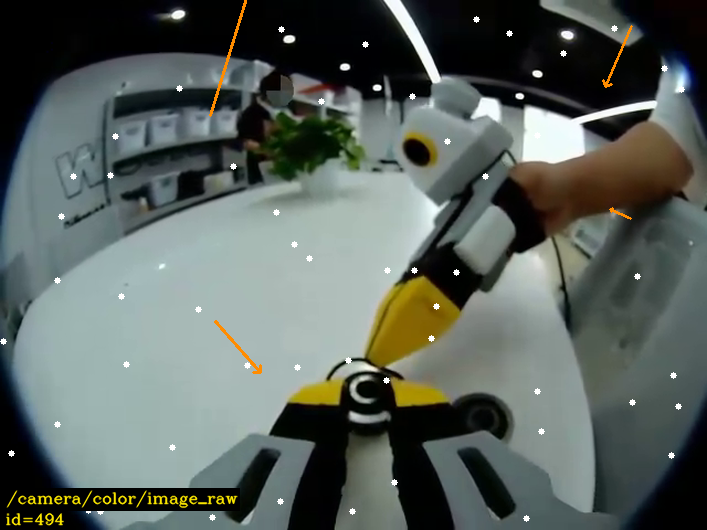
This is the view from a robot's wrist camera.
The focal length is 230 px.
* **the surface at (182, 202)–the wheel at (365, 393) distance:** 218.7 cm
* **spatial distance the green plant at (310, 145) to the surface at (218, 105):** 238.5 cm
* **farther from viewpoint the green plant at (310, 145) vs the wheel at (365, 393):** the green plant
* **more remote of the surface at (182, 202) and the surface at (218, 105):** the surface at (218, 105)
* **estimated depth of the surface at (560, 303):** 20.7 cm
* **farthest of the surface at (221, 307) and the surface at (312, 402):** the surface at (221, 307)
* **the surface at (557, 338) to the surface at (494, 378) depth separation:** 2.3 cm
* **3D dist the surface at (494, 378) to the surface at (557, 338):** 9.6 cm
